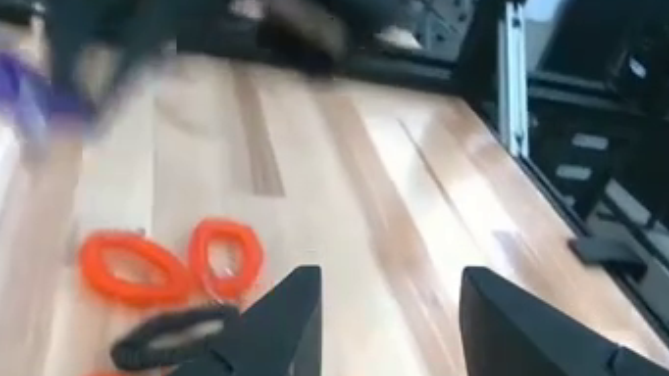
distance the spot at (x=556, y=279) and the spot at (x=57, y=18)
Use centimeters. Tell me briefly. ~37.0 centimetres
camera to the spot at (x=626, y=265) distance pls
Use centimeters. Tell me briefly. Roughly 48.3 centimetres from the viewpoint.
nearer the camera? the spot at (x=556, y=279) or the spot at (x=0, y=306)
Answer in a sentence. It's the spot at (x=0, y=306).
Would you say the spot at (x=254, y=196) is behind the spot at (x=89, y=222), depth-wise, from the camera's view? Yep
